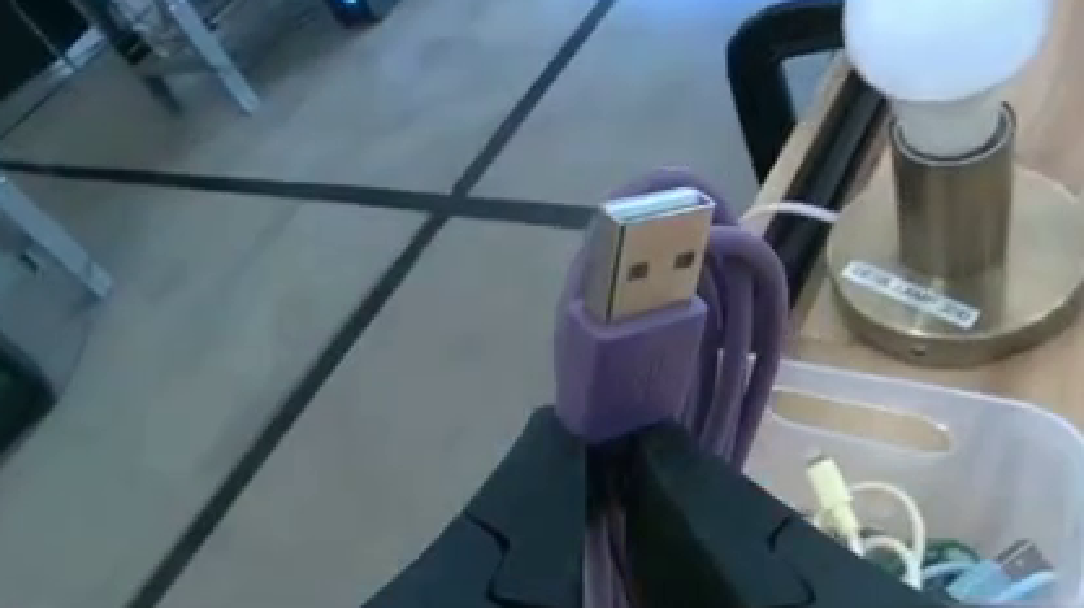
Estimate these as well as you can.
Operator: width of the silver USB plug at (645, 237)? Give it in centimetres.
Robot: The silver USB plug at (645, 237) measures 1.3 centimetres across.
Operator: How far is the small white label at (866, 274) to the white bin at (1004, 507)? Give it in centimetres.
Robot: The Euclidean distance from the small white label at (866, 274) to the white bin at (1004, 507) measures 10.8 centimetres.
